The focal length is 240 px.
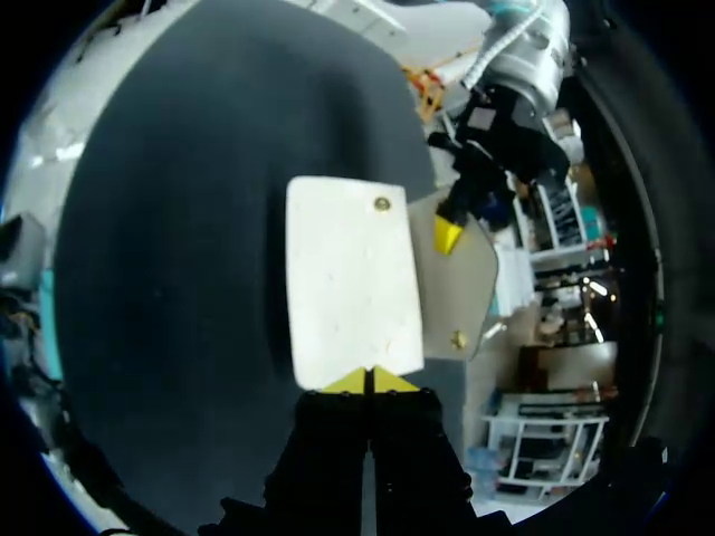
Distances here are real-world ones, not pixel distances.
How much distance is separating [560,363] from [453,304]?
4674 millimetres

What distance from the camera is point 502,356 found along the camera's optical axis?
3344mm

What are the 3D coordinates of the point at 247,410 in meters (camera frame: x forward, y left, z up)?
(0.189, 0.120, -0.133)

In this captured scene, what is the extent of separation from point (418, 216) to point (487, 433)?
4006 millimetres

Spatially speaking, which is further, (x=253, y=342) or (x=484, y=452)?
(x=484, y=452)

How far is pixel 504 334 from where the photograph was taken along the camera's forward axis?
3478mm

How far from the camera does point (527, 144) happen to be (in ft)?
0.49

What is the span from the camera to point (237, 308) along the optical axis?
0.20 meters

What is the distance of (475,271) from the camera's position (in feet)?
0.71

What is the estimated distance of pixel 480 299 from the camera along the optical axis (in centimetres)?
20.8

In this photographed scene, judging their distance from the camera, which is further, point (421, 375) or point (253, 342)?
point (421, 375)

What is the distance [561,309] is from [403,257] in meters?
5.07

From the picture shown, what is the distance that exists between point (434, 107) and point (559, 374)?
473.9 cm

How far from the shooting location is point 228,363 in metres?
0.19

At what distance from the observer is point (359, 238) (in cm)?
22.0

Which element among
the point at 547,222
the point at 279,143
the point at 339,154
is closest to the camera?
the point at 279,143

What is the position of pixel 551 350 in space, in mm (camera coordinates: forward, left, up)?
(3309, -3435, -1356)
